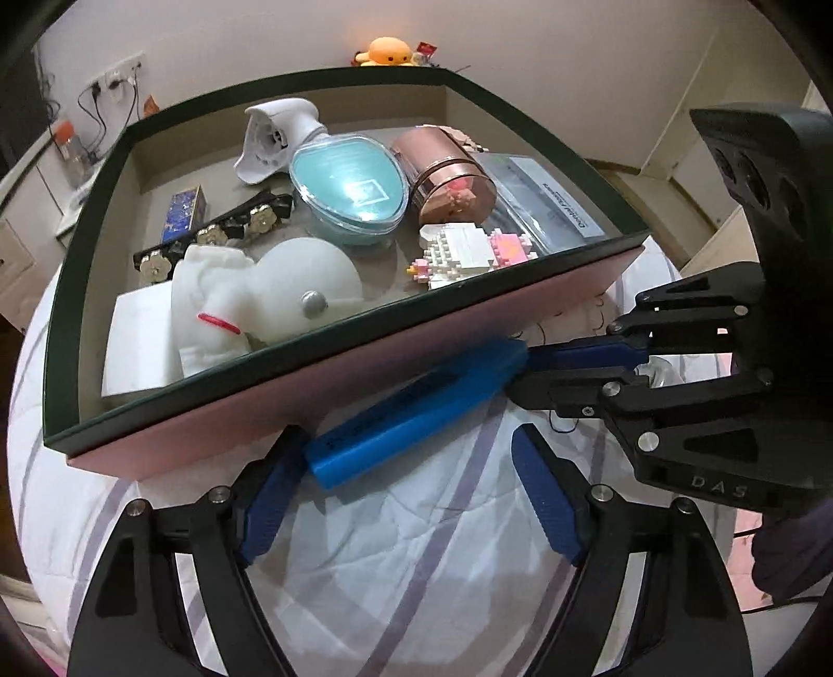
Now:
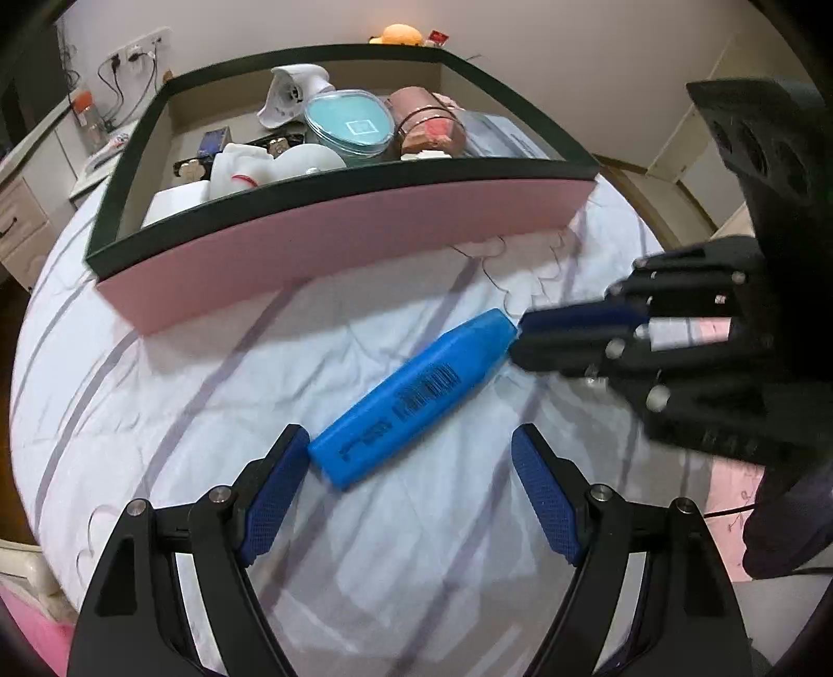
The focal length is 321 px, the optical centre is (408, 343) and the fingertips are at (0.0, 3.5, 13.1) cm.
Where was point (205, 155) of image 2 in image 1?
[171, 237]
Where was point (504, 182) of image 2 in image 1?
[556, 278]
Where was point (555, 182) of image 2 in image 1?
[607, 260]
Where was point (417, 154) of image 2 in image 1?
[441, 227]
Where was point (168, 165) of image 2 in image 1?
[133, 244]
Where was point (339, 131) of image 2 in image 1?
[338, 202]
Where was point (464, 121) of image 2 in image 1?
[488, 169]
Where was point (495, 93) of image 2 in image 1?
[518, 128]
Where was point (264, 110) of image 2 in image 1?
[241, 160]
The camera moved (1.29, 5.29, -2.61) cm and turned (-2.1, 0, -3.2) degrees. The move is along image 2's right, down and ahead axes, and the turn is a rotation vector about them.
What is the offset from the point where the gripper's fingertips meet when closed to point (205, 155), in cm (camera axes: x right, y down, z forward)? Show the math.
Match in image 1: (171, 237)
Lens distortion: too large to triangulate
Depth: about 15.0 cm
Right of the camera: about -13.2 cm
Down from the camera: about -12.1 cm
From the fingertips = (right, down, depth) - fingertips = (-13.2, -12.1, 15.0) - (0.0, 3.5, 13.1) = (-13.2, -15.6, 1.9) cm
Between the fingers? no
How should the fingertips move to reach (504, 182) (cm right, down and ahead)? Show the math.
Match in image 1: (556, 278)
Lens distortion: too large to triangulate
Depth: about 13.8 cm
Right of the camera: about 4.7 cm
Down from the camera: about -7.8 cm
From the fingertips = (right, down, depth) - fingertips = (4.7, -7.8, 13.8) - (0.0, 3.5, 13.1) = (4.7, -11.3, 0.7) cm
Between the fingers? no
